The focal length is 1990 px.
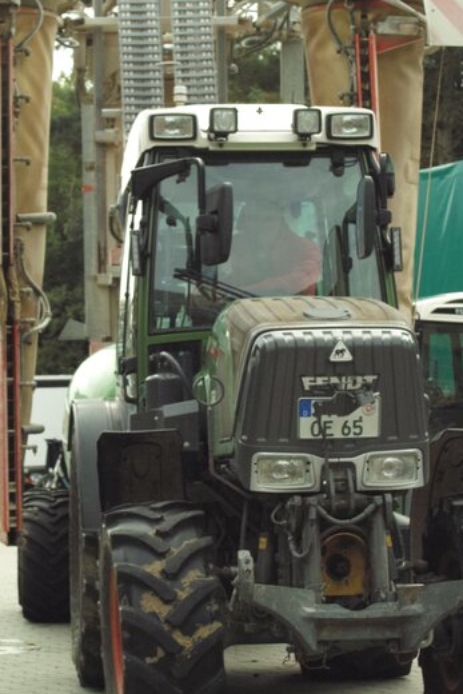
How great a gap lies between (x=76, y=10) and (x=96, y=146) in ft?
3.27

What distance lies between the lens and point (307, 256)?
9631 mm

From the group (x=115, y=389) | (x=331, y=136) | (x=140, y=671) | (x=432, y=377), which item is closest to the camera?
(x=140, y=671)

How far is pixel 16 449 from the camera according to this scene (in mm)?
13682

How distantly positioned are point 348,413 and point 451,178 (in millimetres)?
22303

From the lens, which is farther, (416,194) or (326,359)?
(416,194)

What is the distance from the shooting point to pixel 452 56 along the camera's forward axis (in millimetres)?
48730

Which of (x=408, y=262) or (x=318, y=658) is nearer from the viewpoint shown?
(x=318, y=658)

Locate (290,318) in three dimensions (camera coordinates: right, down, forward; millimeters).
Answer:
(258, -126, 8746)

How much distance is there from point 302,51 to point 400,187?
117 cm

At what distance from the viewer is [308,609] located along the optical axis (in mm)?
8231

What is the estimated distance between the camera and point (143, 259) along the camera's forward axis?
390 inches

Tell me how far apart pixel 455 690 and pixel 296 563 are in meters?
0.92

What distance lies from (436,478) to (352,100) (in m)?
4.25

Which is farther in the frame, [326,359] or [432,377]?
[432,377]

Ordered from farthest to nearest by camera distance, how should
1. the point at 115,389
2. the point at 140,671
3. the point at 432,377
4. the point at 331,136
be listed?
the point at 432,377, the point at 115,389, the point at 331,136, the point at 140,671

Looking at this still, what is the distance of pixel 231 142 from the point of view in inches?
389

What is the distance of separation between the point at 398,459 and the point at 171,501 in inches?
43.2

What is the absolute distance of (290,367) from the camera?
8486mm

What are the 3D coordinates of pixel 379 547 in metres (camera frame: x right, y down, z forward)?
(0.63, 0.86, 8.51)

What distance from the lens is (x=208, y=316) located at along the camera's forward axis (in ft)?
31.6

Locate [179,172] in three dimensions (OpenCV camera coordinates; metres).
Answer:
(-0.25, -0.85, 9.72)

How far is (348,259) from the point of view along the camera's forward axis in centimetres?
965
